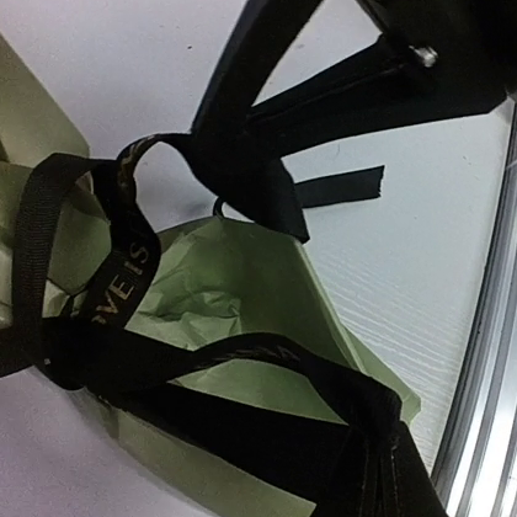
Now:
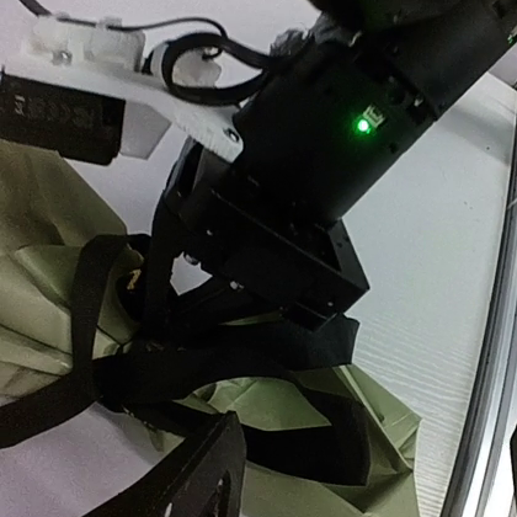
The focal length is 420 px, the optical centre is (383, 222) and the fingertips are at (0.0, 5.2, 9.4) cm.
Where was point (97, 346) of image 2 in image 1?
[47, 298]
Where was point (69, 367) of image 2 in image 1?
[7, 322]
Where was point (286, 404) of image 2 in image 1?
[270, 380]
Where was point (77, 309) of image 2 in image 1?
[21, 248]
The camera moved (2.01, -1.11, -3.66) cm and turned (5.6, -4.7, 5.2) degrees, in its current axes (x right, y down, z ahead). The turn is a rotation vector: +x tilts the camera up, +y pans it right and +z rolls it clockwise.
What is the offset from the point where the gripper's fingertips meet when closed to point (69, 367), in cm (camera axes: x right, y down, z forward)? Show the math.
In image 1: (7, 322)
Lens distortion: too large to triangulate
Depth ≈ 15.9 cm
Right of the camera ≈ -15.6 cm
Down from the camera ≈ 7.2 cm
From the fingertips = (right, down, depth) - fingertips = (-15.6, 7.2, 15.9) - (0.0, 5.2, 9.4) = (-15.6, 2.0, 6.5) cm
Between the fingers? no
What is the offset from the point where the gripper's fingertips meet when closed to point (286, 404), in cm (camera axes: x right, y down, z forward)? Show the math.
In image 1: (270, 380)
Lens distortion: too large to triangulate
Depth ≈ 19.9 cm
Right of the camera ≈ -5.0 cm
Down from the camera ≈ 9.4 cm
From the fingertips = (right, down, depth) - fingertips = (-5.0, 9.4, 19.9) - (0.0, 5.2, 9.4) = (-5.0, 4.2, 10.5) cm
Between the fingers? no
